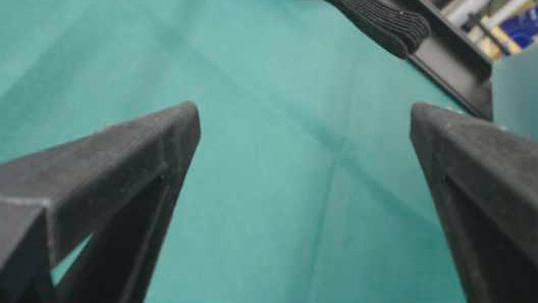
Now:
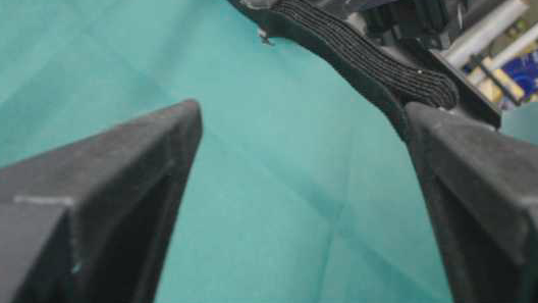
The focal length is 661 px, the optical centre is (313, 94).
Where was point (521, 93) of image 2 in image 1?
[518, 50]
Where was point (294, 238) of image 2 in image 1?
[303, 166]
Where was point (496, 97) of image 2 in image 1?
[494, 54]
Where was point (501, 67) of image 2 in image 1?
[499, 25]
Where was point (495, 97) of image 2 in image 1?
[493, 54]
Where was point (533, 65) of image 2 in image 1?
[530, 23]
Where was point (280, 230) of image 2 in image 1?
[290, 159]
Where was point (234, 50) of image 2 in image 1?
[244, 3]
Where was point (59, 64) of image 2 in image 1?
[93, 15]
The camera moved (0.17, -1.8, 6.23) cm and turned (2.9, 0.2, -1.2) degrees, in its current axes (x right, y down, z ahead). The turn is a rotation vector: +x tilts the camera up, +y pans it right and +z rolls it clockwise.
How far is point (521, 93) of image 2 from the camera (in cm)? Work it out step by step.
Match in image 1: (518, 50)
Lens distortion: small
Corrected for the turn = (518, 50) rotated by (-2.9, -0.2, 1.2) degrees = (516, 88)
Shift in x = 516 − 521 = -5 px, too small to triangulate
Depth ≈ 257.6 cm
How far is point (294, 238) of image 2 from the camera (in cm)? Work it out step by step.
Match in image 1: (303, 166)
Lens distortion: small
Corrected for the turn = (303, 166) rotated by (-2.9, -0.2, 1.2) degrees = (299, 200)
Shift in y = 200 − 238 = -38 px
Pixels from centre = 200 − 94 = 106 px
Depth = (focal length × move down − pixels from centre × move ahead) / shift = (661 × (-1.8) − 106 × 6.23) / (-38) = (-1189.8 − 660.38) / (-38) = -1850.18 / (-38) = 48.7 cm
